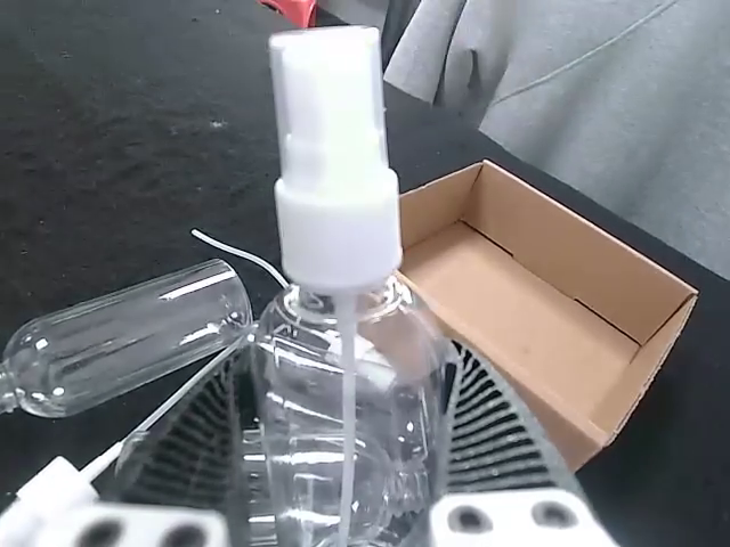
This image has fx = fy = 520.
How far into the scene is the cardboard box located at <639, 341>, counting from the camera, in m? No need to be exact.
roughly 0.32 m
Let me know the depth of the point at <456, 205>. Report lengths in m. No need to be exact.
roughly 0.37 m
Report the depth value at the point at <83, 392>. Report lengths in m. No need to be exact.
roughly 0.21 m
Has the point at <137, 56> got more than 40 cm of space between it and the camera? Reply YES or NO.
YES
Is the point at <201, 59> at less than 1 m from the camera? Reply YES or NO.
YES
